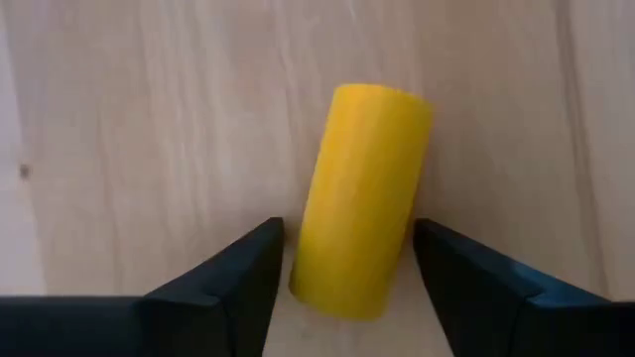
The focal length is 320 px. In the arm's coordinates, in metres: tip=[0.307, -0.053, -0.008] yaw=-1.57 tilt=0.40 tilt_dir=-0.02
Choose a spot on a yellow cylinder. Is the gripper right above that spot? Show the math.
Yellow cylinder: pixel (369, 164)
Spot straight below the gripper: (349, 237)
Offset right in the picture ~ 0.002 m
Offset up in the picture ~ 0.022 m
Picture right, in the arm's axes = (cos(yaw), sin(yaw)) = (cos(-1.57), sin(-1.57)) = (0.001, -1.000)
Picture up, in the arm's axes = (-sin(yaw), cos(yaw)) = (1.000, 0.001)
Move = offset right * picture right + offset up * picture up = 0.002 * (0.001, -1.000) + 0.022 * (1.000, 0.001) = (0.022, -0.002) m
Target = tip + move = (0.307, -0.053) + (0.022, -0.002) = (0.329, -0.055) m
Length of the move = sqrt(0.022**2 + (-0.002)**2) = 0.022 m
Lined up (within 0.02 m)? 0.022 >= 0.02, so no
